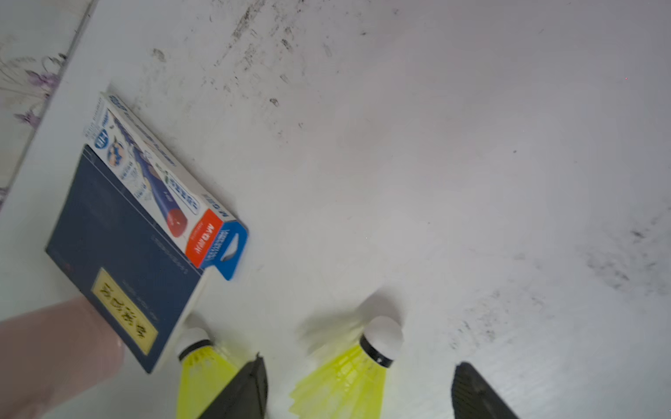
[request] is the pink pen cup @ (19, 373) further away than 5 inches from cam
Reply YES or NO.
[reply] YES
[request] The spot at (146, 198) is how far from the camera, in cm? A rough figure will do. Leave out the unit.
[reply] 27
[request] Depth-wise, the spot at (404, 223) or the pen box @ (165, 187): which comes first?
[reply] spot at (404, 223)
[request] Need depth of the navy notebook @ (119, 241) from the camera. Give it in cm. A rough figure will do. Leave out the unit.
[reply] 30
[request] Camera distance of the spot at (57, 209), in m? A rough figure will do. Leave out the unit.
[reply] 0.36
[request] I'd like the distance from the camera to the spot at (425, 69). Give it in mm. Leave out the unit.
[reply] 187
